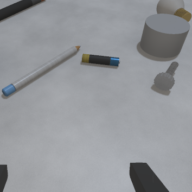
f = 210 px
Question: Is the fingertip distance to the battery located at (100, 60) shorter than 30 cm? Write 1 for yes and 0 for no.
Answer: 1

Question: In the direction the gripper is pointing, how far off is the bulb located at (173, 6) (cm)?
Answer: In the pointing direction, the distance still to close between the jaws and the bulb located at (173, 6) is 23.5 cm.

Question: How far do I need to slide sideways to line up with the marker located at (14, 8) (cm)?
Answer: The lateral offset of the marker located at (14, 8) from the gripper fingertips is 8.7 cm left.

Question: From the gripper's perspective, how far above or below its aim is the cylinder located at (164, 35) (cm)?
Answer: In the wrist camera image, the vertical offset of the cylinder located at (164, 35) from the gripper's pointing line is 5.8 cm up.

Question: Forward distance along the approach axis, fingertips to the bolt located at (166, 78) (cm)?
Answer: The bolt located at (166, 78) lies ahead of the gripper tips, along the gripper axis, by 11.7 cm.

Question: Sideways distance, fingertips to the bolt located at (166, 78) (cm)?
Answer: To line the gripper up with the bolt located at (166, 78), it needs to move 9.9 cm right.

Question: How far laterally do the gripper fingers have to travel to be aligned with the cylinder located at (164, 35) (cm)?
Answer: To be in line with the cylinder located at (164, 35), the fingertips should slide 11.2 cm right.

